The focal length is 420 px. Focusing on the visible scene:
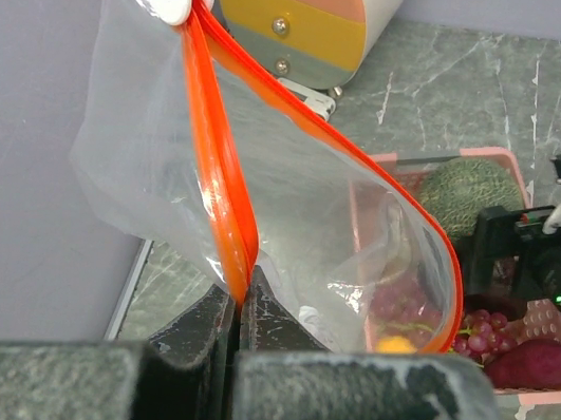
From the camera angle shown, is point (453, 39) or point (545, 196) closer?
point (545, 196)

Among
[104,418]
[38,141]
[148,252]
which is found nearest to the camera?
[104,418]

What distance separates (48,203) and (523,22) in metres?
0.751

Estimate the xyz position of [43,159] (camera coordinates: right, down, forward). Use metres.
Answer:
(-0.225, -0.048, 0.384)

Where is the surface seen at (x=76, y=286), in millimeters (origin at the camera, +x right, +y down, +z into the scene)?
(-243, 91, 479)

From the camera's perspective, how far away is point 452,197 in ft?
1.560

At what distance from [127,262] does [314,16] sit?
16.24 inches

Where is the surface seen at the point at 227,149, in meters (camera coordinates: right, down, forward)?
(-0.015, -0.017, 0.118)

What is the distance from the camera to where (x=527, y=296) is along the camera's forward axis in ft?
1.270

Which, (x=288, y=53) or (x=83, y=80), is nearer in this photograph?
(x=83, y=80)

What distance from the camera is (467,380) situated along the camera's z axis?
3.4cm

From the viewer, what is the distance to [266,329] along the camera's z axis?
0.278 feet

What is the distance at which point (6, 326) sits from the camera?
38.0 cm

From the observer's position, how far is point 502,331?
483mm

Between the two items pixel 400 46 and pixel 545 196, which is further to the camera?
pixel 400 46

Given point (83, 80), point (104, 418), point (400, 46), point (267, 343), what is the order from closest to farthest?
point (104, 418), point (267, 343), point (83, 80), point (400, 46)

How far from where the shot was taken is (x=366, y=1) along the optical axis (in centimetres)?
48.1

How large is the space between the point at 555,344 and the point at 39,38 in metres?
0.574

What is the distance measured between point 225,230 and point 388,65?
654 millimetres

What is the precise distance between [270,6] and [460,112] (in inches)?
12.96

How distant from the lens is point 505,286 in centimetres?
43.7

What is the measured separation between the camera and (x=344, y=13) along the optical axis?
50.0 centimetres
